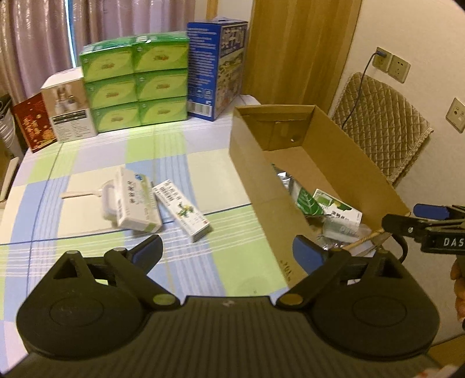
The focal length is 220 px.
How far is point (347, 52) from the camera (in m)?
0.724
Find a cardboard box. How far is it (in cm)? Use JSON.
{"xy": [155, 84], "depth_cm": 47.9}
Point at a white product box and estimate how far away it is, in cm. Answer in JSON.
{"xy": [188, 217], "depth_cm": 35.5}
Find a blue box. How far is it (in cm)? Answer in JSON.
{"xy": [217, 45], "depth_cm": 43.7}
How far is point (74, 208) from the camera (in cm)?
36.1
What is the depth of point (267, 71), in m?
0.698
